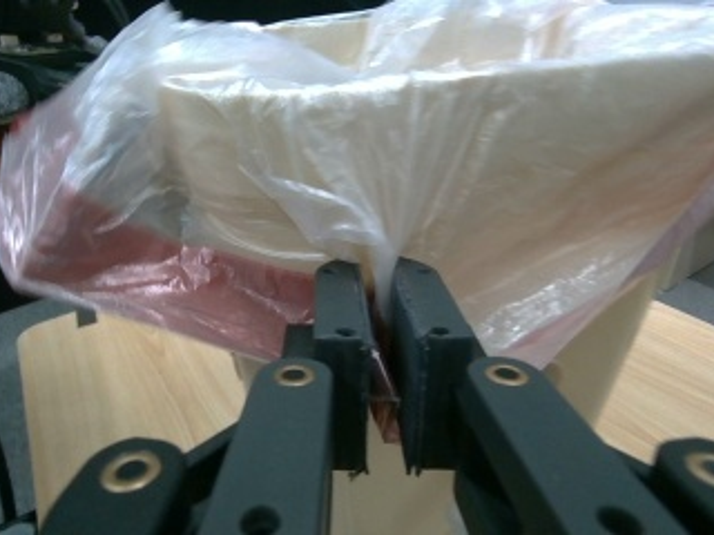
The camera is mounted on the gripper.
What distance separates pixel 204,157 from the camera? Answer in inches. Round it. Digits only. 5
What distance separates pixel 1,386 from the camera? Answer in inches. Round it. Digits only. 50
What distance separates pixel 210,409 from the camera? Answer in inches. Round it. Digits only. 17
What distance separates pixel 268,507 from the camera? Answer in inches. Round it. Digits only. 2
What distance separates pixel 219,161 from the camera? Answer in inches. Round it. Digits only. 5
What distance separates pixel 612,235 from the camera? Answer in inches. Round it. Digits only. 5
